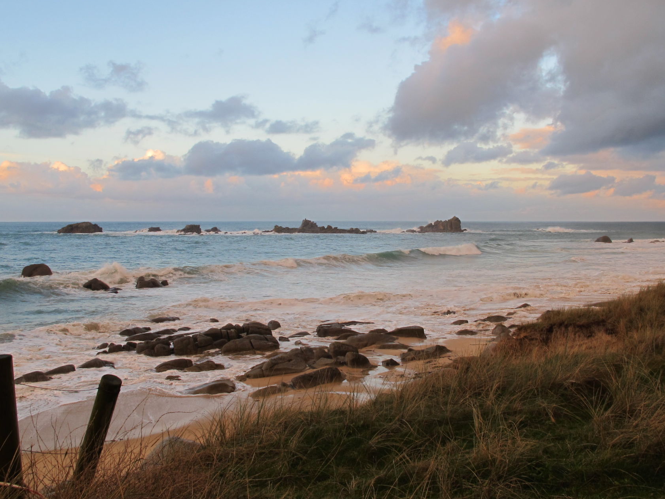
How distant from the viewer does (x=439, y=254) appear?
46.9 meters

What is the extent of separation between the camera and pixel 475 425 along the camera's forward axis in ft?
15.1

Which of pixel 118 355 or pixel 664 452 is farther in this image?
pixel 118 355

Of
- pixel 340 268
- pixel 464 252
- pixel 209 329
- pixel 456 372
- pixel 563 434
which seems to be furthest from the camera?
pixel 464 252

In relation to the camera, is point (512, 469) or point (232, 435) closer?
point (512, 469)

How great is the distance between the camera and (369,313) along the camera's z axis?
16.8 m

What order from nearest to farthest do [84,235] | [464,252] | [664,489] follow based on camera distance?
[664,489], [464,252], [84,235]

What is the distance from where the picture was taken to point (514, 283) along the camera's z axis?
23664 millimetres

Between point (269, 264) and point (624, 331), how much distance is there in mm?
27391

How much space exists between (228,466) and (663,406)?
3995 mm

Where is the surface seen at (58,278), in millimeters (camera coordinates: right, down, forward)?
(-13909, 1494, 25957)

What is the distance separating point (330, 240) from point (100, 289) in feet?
171

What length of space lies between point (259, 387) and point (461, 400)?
4.51 meters

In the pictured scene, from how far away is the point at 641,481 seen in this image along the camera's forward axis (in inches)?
152

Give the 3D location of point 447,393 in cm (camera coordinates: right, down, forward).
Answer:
(132, 164, 573)

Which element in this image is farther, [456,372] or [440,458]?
[456,372]

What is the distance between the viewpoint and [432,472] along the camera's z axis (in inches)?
152

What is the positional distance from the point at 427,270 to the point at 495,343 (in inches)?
908

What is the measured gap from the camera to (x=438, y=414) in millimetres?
5053

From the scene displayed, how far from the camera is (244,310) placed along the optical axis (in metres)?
17.8

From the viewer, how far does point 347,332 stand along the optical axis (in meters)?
13.0

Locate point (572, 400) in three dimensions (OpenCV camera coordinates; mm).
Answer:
(2688, 1688, 5593)

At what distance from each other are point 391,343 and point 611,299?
9.21 metres
